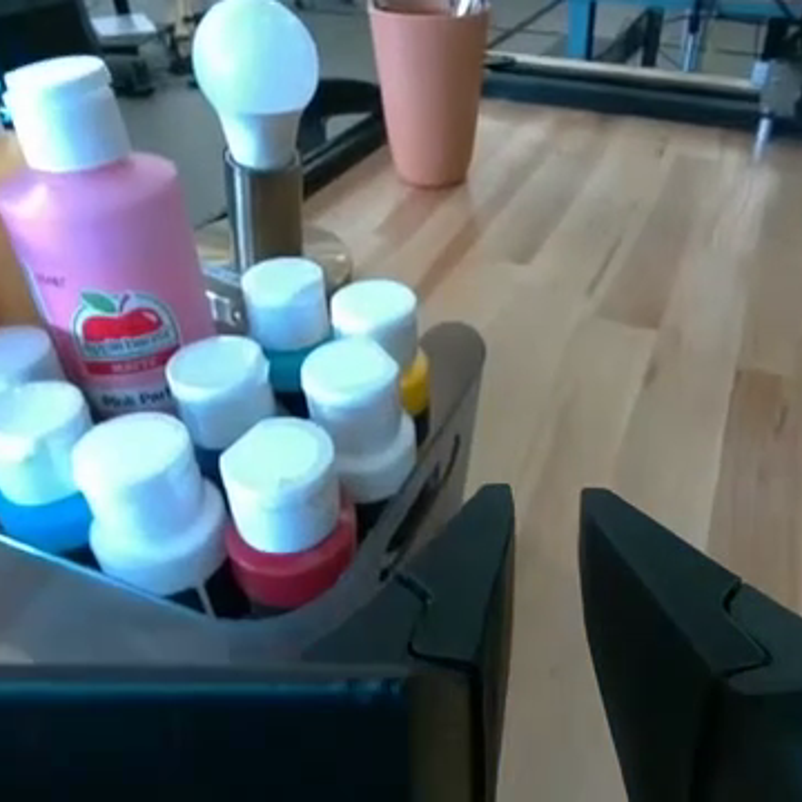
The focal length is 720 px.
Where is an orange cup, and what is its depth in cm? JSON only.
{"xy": [431, 43], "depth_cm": 48.0}
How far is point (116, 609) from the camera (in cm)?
17.0
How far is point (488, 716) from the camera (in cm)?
7.0
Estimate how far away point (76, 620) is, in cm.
19.0
